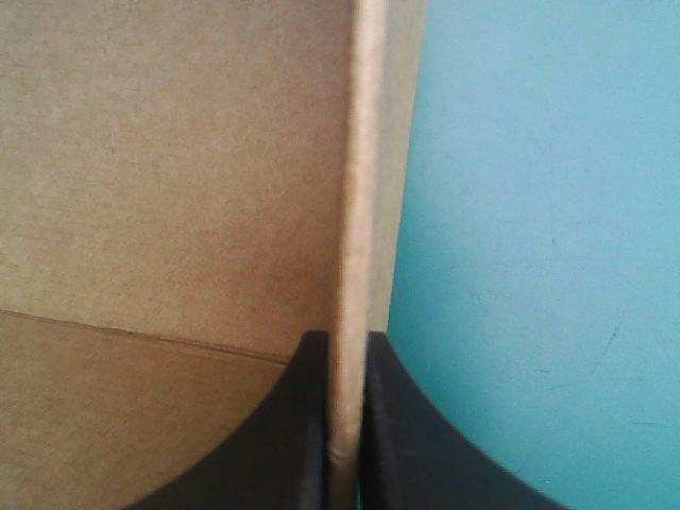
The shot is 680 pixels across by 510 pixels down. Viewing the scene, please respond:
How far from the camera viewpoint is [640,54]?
25.4cm

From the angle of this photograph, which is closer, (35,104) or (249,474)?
(249,474)

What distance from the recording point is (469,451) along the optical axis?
0.244 ft

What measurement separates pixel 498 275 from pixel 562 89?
0.10 meters

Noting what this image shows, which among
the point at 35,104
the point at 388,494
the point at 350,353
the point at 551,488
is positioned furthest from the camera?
the point at 551,488

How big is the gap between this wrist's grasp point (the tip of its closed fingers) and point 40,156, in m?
0.14

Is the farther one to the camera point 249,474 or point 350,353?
point 350,353

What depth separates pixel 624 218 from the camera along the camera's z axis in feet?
0.84

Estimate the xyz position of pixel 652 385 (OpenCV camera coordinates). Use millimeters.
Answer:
(151, 75, 255)

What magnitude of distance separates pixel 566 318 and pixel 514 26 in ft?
0.48

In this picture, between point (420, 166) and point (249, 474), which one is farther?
point (420, 166)

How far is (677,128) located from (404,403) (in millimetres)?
237

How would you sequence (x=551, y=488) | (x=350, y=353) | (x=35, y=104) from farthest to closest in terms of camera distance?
1. (x=551, y=488)
2. (x=35, y=104)
3. (x=350, y=353)

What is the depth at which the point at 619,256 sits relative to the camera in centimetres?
25.7

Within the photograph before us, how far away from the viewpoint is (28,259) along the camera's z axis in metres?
0.20

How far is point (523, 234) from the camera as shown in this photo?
264mm

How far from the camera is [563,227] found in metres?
0.26

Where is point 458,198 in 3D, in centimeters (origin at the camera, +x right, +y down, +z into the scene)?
(6.1, -1.6, 26.8)

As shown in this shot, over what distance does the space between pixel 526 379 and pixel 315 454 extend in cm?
21.8

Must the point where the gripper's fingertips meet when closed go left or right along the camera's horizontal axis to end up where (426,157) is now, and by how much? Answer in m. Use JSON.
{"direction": "right", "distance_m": 0.044}

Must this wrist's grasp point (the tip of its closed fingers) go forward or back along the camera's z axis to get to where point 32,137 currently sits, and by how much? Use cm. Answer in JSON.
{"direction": "forward", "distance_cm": 7.0}

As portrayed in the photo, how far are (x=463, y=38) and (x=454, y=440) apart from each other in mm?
233

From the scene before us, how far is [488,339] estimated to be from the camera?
0.27 metres

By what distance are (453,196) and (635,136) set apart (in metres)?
0.09

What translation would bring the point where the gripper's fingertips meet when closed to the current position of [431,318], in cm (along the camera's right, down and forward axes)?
(4.6, 1.3, 14.8)

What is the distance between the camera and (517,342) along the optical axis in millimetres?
264

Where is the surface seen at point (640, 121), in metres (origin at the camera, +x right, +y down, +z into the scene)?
(0.145, -0.052, 0.255)
